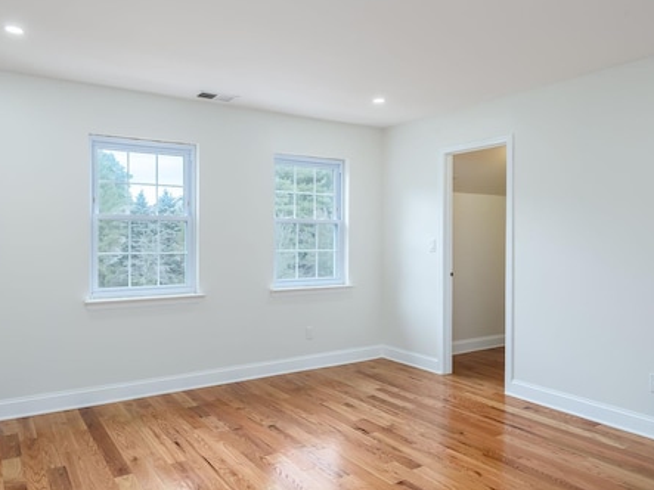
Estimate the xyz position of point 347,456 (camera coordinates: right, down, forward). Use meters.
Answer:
(0.11, 1.26, 2.85)

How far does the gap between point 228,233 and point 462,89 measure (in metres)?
2.28

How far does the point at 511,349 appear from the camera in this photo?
415 cm

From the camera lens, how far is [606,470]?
2.86 m

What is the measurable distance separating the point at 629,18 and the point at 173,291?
3544 millimetres

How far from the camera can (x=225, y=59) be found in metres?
3.14

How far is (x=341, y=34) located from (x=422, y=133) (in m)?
2.28

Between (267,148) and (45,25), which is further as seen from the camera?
(267,148)

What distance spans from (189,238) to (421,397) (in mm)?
2363

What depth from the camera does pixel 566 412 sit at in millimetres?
3779

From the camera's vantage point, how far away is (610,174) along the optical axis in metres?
3.60

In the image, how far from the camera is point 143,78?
3441 mm

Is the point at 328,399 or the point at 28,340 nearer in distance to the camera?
the point at 28,340

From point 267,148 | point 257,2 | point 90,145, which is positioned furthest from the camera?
point 267,148

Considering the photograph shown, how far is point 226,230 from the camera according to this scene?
4.22m

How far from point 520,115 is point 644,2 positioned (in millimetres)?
1524

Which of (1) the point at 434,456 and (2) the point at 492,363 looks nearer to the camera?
(1) the point at 434,456

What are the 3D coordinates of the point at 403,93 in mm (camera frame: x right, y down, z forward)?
(612, -1242, 4042)

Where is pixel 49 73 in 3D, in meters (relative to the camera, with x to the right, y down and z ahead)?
(-2.00, -1.24, 3.24)

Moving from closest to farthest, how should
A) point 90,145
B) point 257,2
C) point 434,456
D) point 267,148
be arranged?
point 257,2
point 434,456
point 90,145
point 267,148

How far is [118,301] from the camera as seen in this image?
3.60 metres

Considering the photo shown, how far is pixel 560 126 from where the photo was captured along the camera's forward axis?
386 cm

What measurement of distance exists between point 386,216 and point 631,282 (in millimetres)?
2388
